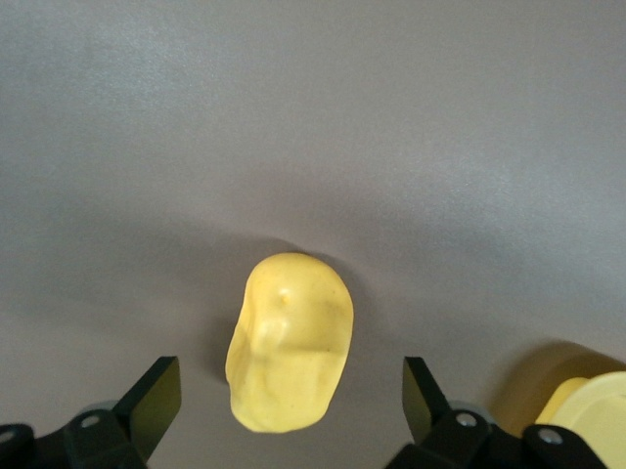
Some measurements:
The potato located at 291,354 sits 18.0 centimeters from the camera.
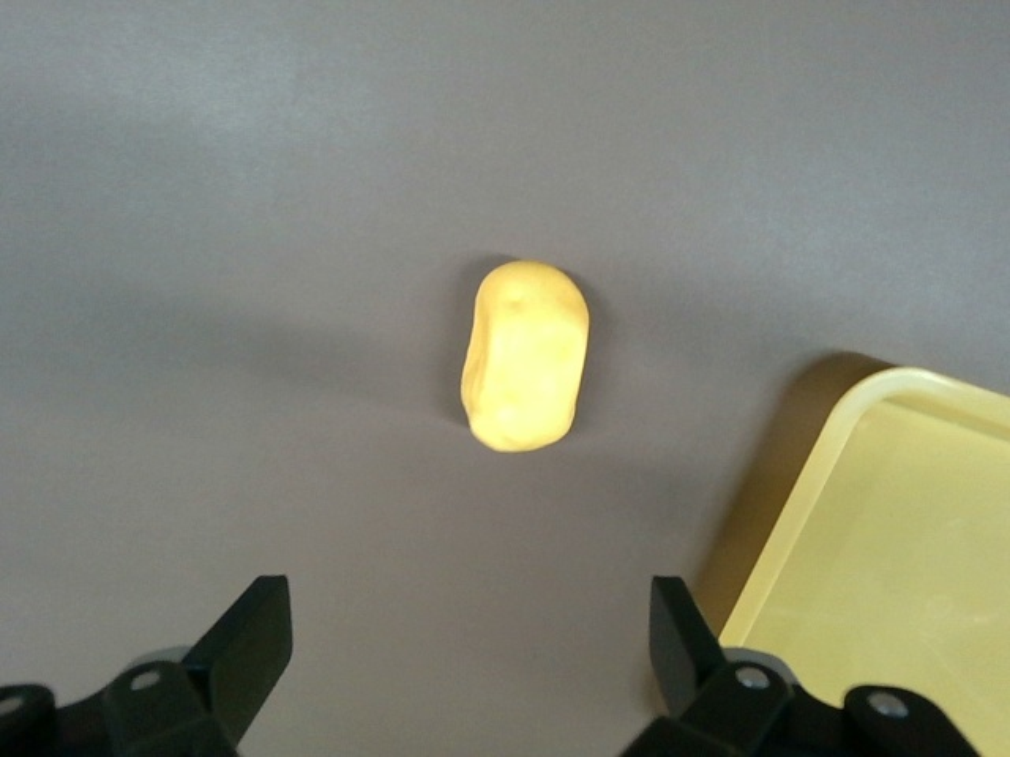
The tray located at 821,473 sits 32.7 centimeters from the camera.
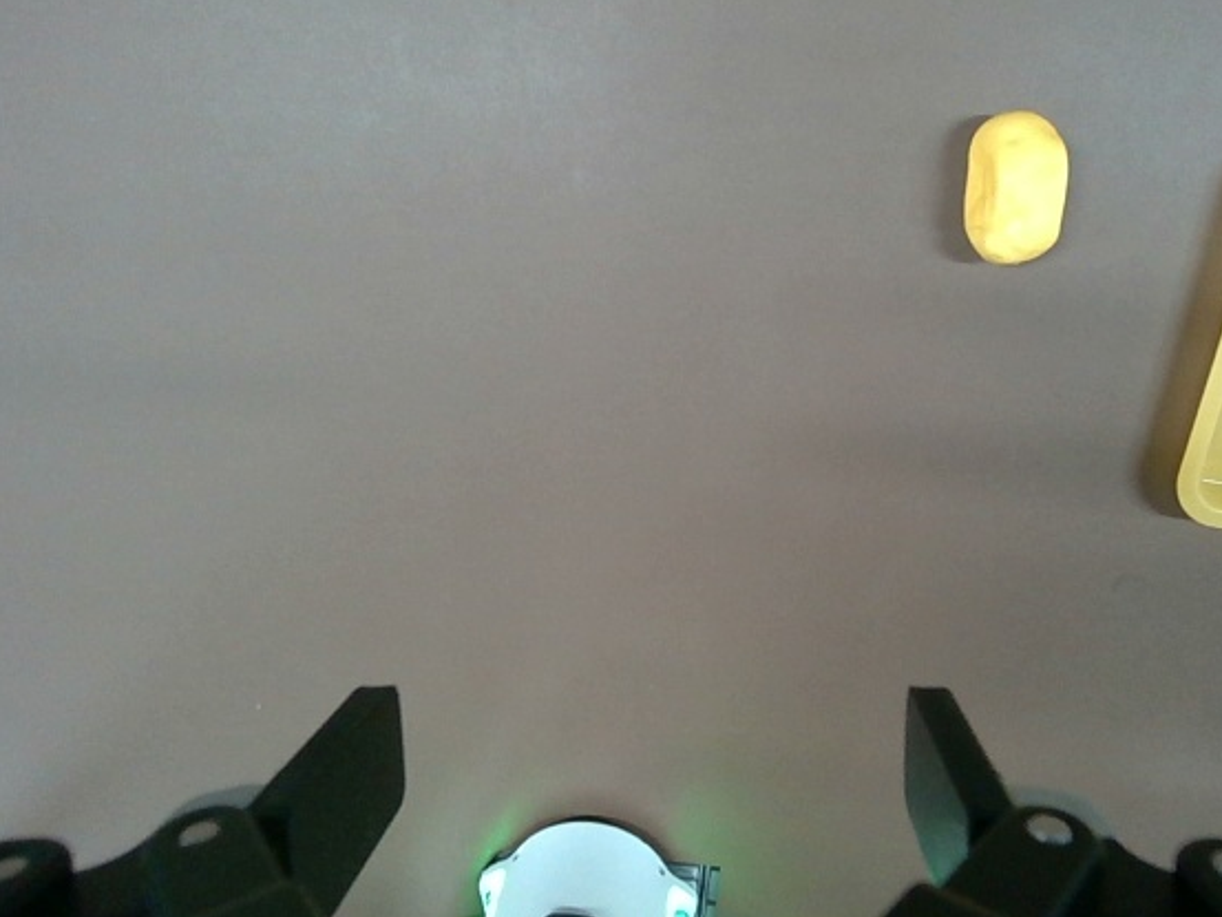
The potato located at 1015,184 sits 53.0 centimeters from the camera.
